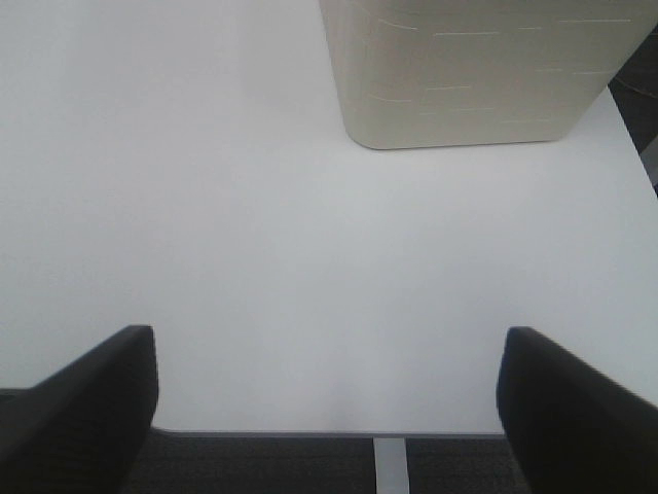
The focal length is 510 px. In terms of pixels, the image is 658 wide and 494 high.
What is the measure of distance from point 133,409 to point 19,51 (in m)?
0.505

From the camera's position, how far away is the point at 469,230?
0.409 metres

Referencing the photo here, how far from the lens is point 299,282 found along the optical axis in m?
0.377

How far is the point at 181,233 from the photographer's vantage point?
1.295ft

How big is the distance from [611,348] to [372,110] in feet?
0.792

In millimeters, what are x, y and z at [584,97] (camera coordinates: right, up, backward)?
(199, 103, -405)

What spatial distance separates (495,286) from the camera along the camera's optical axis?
0.382 metres

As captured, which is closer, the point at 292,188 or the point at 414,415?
the point at 414,415

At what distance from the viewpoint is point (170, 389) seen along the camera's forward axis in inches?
13.10

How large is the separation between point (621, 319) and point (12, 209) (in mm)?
460

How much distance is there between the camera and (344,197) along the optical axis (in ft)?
1.379

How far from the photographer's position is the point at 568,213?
421 millimetres

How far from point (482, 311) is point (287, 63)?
29.8 cm

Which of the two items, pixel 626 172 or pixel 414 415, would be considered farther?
pixel 626 172

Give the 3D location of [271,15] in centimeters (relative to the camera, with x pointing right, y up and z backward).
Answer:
(-6.0, 22.2, -54.0)

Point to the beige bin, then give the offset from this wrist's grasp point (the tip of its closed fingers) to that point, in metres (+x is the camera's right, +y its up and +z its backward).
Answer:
(478, 67), offset (0.105, 0.145, -0.244)

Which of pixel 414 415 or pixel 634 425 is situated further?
pixel 414 415

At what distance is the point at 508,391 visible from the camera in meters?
0.116
